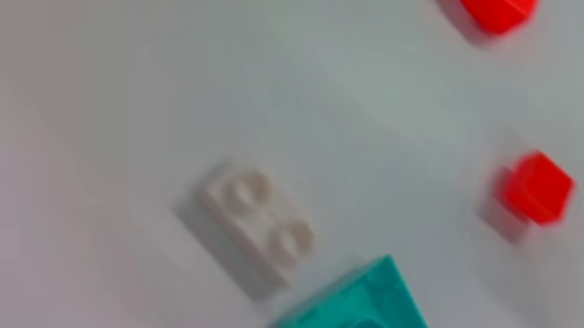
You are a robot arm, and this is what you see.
* **the white block at (272, 233) max extent:** 2.9 centimetres
* **the teal block at (370, 304) observed depth:** 18.4 centimetres
* **the white block at (272, 233) grip opening:** 1.5 centimetres
